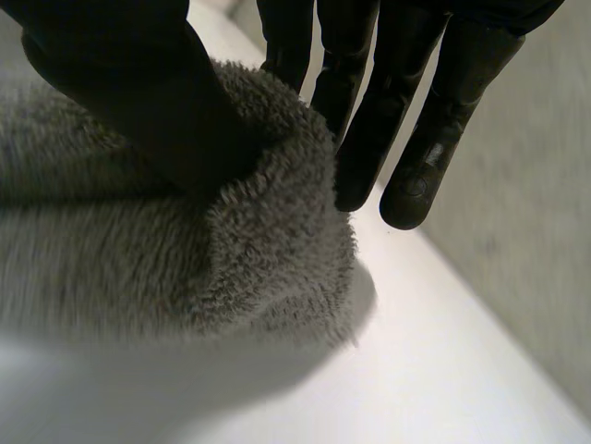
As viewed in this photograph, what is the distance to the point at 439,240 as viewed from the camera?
0.63 metres

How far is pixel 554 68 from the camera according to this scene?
526 millimetres

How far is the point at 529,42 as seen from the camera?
0.54 metres

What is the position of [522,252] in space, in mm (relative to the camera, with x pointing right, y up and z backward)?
(358, -51, -562)

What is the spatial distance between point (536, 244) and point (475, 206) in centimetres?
10.4

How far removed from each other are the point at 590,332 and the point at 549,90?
357 millimetres

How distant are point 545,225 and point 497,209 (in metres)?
0.07

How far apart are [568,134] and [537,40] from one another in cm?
14.8

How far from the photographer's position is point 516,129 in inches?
21.94

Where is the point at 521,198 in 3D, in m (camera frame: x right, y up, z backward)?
(0.355, 0.032, -0.559)

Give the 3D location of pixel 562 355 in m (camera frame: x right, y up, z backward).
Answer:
(0.405, -0.205, -0.540)

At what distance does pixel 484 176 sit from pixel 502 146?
0.05 meters

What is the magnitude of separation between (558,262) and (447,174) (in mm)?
209

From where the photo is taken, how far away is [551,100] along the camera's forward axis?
1.740 ft

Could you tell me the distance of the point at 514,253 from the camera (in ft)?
1.86

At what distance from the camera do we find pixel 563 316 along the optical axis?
1.762 ft

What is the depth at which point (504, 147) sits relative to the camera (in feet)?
1.86

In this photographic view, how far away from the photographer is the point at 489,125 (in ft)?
1.90
